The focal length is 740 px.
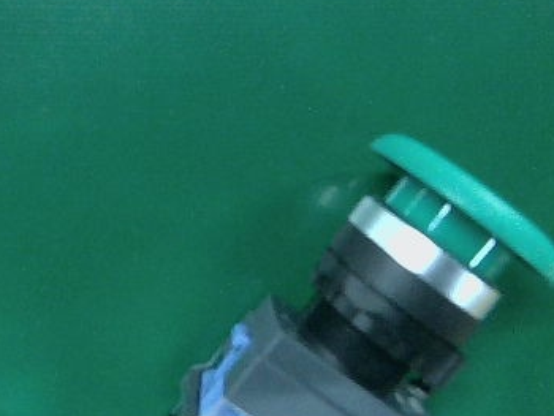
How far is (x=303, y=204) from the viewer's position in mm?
144

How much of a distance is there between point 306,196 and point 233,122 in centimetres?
2.0

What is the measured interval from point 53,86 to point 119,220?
2.8cm

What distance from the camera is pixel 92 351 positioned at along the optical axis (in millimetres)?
142

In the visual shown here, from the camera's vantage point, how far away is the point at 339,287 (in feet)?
0.398

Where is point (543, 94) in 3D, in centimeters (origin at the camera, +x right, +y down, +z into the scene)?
(5.1, -2.2, 14.7)

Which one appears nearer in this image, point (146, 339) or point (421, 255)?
point (421, 255)

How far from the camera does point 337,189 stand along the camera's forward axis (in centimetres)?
14.5

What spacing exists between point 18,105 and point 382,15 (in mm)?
71

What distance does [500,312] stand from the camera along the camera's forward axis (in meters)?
0.150

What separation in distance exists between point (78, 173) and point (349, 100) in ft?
0.176

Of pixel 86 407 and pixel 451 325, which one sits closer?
pixel 451 325

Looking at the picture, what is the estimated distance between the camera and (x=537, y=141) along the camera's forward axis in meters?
0.148

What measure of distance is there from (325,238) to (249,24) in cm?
4.3

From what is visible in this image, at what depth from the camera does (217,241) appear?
0.469 feet

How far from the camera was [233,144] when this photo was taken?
14.2 centimetres

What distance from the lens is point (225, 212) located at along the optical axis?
0.143 metres

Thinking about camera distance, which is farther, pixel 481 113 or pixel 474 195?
pixel 481 113

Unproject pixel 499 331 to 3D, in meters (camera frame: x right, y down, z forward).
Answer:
(0.044, 0.025, 0.151)

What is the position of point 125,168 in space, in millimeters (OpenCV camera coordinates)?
(-29, -8, 140)
